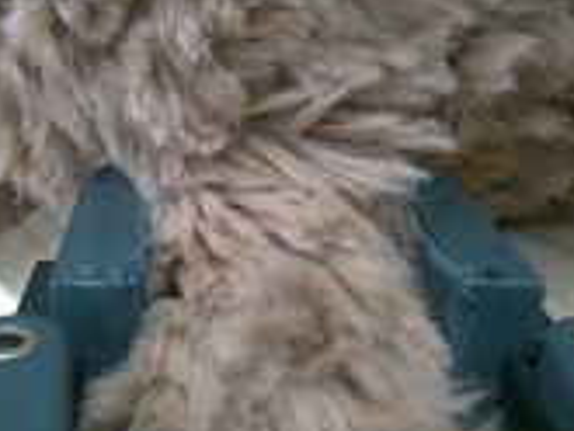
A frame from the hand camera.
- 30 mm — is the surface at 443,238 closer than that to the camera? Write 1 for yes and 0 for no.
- 0
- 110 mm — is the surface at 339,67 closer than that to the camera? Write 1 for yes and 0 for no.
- 1
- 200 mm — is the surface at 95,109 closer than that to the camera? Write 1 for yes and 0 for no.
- 1
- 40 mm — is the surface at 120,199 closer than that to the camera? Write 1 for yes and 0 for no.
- 0
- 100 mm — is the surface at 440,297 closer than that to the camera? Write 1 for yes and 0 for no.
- 1
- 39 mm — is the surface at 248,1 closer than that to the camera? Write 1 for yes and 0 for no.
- 0
